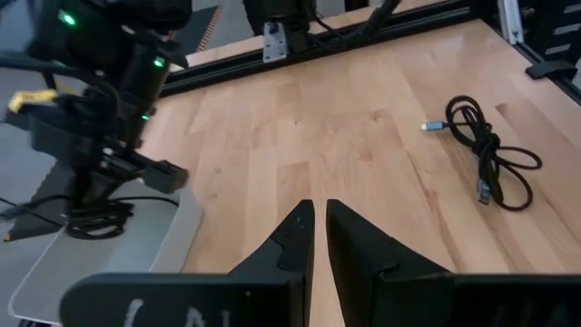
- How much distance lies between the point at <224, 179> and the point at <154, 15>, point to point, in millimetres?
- 249 millimetres
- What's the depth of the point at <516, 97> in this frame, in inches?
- 16.7 inches
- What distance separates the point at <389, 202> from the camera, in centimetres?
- 36.7 centimetres
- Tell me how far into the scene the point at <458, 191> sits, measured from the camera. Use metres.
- 0.353 metres
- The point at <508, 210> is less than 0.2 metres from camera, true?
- No
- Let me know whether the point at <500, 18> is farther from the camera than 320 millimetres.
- Yes
